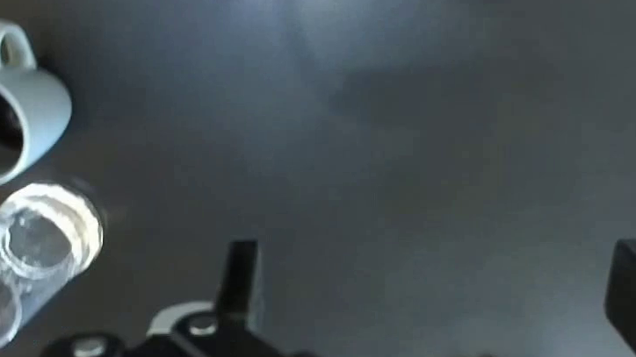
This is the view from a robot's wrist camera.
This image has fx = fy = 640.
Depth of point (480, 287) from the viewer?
611 mm
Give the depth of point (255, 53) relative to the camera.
562 mm
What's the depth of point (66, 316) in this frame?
648 mm
